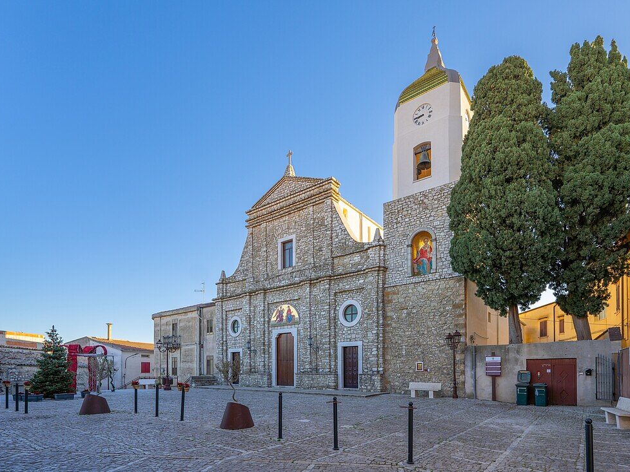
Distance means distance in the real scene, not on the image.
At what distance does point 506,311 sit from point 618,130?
703 centimetres

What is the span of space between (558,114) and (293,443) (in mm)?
14300

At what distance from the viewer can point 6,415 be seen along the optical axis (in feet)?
44.5

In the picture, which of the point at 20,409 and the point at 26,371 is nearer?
the point at 20,409

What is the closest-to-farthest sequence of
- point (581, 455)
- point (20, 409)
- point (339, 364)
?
point (581, 455) → point (20, 409) → point (339, 364)

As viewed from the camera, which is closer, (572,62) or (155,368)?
(572,62)

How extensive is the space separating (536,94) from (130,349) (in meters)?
38.7

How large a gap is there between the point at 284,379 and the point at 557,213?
1695cm

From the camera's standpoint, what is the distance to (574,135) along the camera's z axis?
15275 mm

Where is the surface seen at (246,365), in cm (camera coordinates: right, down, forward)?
(-408, 777, 2715)

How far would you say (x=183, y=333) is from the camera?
34.2 metres

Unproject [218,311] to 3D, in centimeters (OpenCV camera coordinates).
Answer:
(-640, 501, 3009)

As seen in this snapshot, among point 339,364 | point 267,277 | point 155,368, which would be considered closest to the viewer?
point 339,364

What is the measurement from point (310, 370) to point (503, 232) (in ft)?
41.8

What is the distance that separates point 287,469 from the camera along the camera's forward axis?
680cm

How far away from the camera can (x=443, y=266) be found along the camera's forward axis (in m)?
19.3

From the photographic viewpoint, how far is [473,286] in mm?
18826

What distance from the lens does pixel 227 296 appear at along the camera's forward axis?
1170 inches

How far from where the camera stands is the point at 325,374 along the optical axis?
22648mm

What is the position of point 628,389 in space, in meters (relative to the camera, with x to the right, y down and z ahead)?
(8.03, 3.94, 11.33)

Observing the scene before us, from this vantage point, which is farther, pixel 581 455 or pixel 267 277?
pixel 267 277

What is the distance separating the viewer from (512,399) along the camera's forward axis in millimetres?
16091

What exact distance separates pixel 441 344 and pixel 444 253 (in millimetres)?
3879
